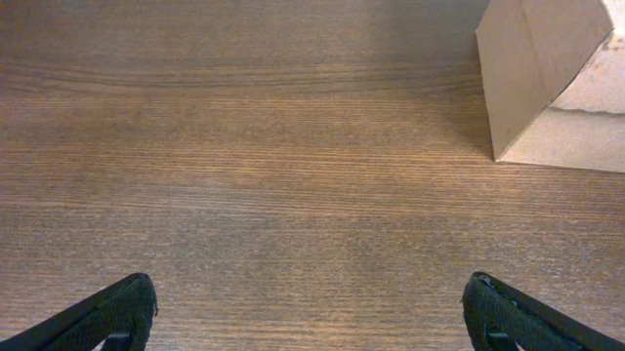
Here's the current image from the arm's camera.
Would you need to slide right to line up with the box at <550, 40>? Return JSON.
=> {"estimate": true}
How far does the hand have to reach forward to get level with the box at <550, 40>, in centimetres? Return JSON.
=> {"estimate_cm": 10.5}
